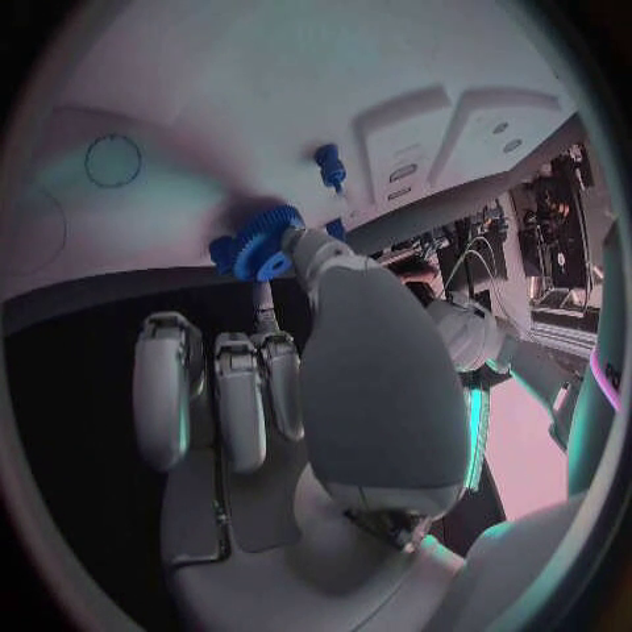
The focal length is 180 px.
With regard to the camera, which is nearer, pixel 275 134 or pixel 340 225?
pixel 275 134

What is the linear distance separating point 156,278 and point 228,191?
0.131 m

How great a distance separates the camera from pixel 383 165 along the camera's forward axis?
10.1 centimetres

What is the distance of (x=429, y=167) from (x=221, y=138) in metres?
0.159

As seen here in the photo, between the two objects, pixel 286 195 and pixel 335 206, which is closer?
pixel 286 195

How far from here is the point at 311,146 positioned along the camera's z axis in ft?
0.258

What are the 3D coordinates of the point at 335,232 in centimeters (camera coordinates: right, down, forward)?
(2.6, -7.5, 18.9)

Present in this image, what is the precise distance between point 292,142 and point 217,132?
0.122 feet

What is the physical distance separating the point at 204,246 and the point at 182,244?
0.022 metres

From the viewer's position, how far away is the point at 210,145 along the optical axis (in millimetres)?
54

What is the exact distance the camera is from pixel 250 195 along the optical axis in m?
0.099

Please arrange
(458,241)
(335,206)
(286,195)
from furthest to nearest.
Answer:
(458,241) → (335,206) → (286,195)

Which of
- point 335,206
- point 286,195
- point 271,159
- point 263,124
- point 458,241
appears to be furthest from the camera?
point 458,241

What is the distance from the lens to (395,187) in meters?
0.138

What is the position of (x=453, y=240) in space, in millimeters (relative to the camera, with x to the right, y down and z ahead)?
(676, -291, 659)

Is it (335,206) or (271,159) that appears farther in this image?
(335,206)

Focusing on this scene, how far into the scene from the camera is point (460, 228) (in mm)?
603

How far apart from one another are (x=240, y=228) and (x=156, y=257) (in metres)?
0.070

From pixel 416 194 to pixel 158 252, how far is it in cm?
25.4

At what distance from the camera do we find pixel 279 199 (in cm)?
11.6

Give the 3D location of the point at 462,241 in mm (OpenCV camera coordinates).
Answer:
(684, -272, 606)

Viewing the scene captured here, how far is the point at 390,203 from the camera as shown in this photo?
0.585ft

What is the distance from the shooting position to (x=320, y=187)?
0.120 meters
